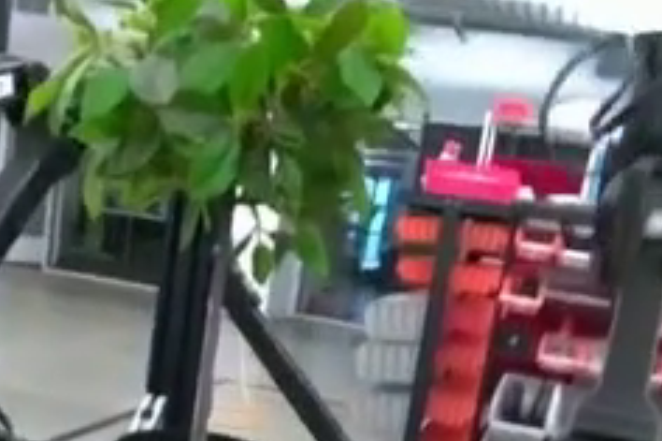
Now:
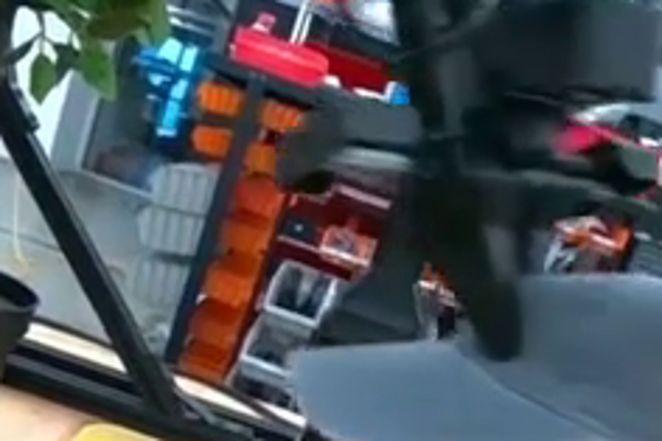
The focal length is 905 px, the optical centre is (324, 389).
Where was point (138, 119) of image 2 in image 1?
[343, 256]
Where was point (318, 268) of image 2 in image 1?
[539, 377]
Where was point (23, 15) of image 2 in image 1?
[240, 211]
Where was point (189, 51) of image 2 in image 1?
[382, 185]
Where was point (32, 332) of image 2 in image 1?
out of view
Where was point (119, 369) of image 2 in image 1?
out of view
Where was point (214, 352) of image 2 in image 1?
out of view
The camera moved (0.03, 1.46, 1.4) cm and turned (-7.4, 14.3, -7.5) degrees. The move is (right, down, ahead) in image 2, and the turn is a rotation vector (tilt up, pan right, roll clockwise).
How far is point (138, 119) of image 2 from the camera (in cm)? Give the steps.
Match in image 1: (343, 256)
Lens distortion: small
Without the rotation = (343, 256) rotated by (7.4, -14.3, 7.5) degrees = (137, 117)
Disparity in y = 117 − 119 = -2 px, too small to triangulate
Depth ≈ 395.5 cm
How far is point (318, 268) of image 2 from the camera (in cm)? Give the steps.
Match in image 1: (539, 377)
Lens distortion: small
Without the rotation = (539, 377) rotated by (7.4, -14.3, 7.5) degrees = (318, 274)
Disparity in y = 274 − 268 = 6 px, too small to triangulate
Depth ≈ 235.2 cm
